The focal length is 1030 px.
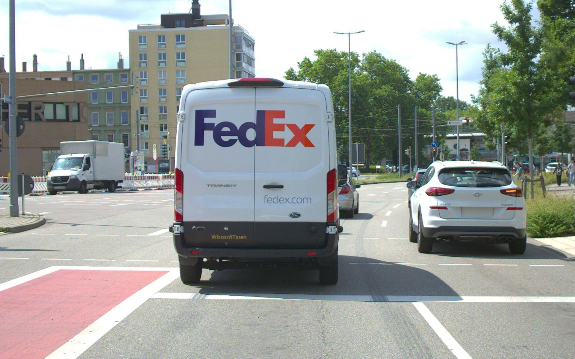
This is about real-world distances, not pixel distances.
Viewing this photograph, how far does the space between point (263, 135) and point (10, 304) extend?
3.36 metres

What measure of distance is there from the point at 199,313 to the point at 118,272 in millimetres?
4153

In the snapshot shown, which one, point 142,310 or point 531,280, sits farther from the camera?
point 531,280

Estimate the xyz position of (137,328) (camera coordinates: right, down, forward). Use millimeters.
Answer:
(-1387, 1413, 9573)

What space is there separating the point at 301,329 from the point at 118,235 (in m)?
12.7

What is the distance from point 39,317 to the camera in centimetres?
1013

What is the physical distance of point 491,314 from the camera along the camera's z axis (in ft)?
34.7

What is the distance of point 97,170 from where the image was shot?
190 feet

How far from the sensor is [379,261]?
647 inches

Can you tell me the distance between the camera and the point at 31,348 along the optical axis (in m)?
8.40

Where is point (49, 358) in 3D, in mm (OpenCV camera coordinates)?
(-1855, 1430, 8065)

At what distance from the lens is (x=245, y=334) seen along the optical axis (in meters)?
9.18

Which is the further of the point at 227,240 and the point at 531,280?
the point at 531,280

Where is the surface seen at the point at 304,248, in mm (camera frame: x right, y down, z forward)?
(218, 818, 11679)

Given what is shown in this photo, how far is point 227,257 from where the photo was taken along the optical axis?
11.7 meters

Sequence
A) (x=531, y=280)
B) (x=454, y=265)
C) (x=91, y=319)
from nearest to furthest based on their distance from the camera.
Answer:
(x=91, y=319) < (x=531, y=280) < (x=454, y=265)

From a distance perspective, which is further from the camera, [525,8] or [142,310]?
[525,8]

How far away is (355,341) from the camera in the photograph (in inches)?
348

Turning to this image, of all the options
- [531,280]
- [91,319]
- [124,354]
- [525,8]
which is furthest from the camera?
[525,8]

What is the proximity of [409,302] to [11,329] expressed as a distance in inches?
173

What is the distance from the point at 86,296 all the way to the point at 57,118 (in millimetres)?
61224

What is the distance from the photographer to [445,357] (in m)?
8.16

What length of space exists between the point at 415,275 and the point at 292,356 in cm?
638
